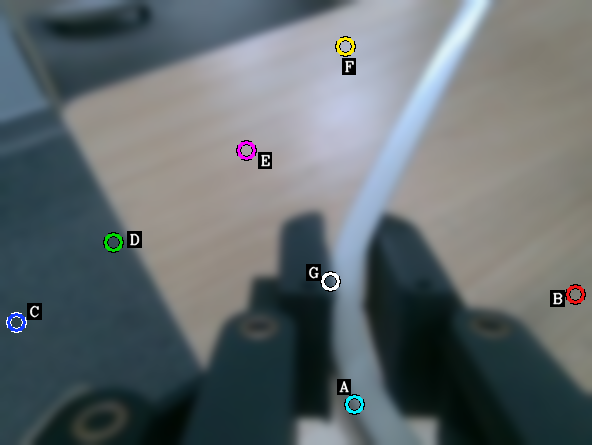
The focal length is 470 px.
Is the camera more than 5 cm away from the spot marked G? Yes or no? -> yes
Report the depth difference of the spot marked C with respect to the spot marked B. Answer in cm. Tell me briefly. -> By about 71.7 cm.
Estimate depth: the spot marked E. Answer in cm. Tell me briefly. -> 35.8 cm from the camera.
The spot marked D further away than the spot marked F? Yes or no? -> yes
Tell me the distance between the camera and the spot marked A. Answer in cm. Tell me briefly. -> 7.9 cm, roughly.
